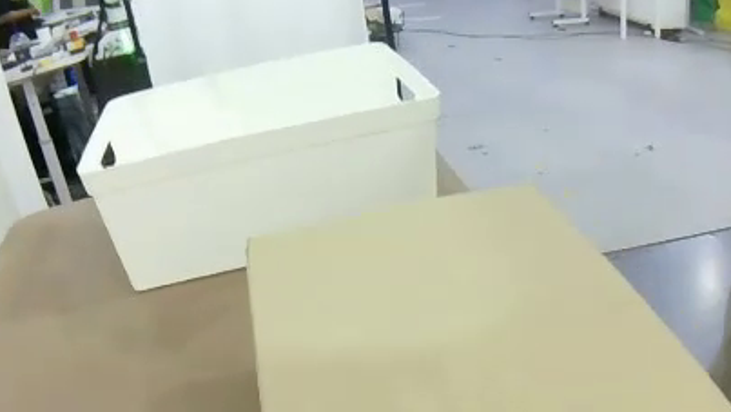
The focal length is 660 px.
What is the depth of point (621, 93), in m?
3.543
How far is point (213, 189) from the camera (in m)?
0.610
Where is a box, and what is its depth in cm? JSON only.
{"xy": [200, 166], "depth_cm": 59.1}
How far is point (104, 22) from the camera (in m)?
2.601
